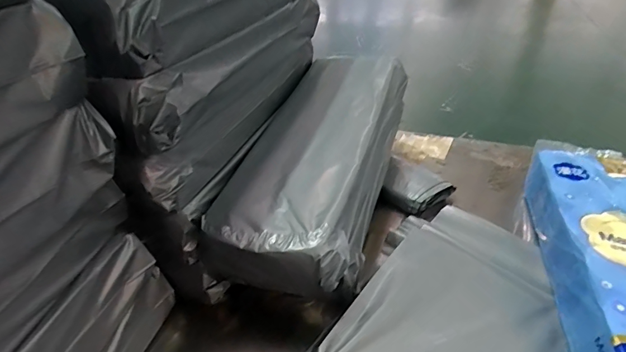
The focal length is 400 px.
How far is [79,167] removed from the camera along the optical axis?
46.8cm

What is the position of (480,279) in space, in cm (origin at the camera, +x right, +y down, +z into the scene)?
(29.3, 18.1, 69.3)

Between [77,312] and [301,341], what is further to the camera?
[301,341]

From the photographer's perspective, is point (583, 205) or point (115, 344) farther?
point (583, 205)

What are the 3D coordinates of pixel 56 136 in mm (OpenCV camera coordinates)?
(-285, -44, 440)

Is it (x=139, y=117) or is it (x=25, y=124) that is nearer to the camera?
(x=25, y=124)

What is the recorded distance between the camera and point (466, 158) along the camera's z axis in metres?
1.088

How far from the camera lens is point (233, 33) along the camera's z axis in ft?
2.126

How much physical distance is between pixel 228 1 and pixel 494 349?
65.8 centimetres

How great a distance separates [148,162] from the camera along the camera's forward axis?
0.553 meters

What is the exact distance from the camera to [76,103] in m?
0.463

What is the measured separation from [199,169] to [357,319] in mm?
331

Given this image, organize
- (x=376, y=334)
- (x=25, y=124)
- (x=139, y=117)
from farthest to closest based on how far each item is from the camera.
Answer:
(x=376, y=334)
(x=139, y=117)
(x=25, y=124)

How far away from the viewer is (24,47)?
398 mm

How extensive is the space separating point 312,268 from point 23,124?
0.384 metres

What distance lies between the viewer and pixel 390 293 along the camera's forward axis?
62.7 cm

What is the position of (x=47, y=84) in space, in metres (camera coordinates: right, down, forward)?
(-0.281, -0.097, 0.419)

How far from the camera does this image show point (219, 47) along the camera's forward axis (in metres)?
0.617

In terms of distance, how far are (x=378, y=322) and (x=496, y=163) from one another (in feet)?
2.221

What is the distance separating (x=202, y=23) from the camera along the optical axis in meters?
0.566

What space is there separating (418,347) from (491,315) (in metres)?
0.155

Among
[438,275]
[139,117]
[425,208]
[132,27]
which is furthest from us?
[425,208]

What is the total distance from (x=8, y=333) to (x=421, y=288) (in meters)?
0.552
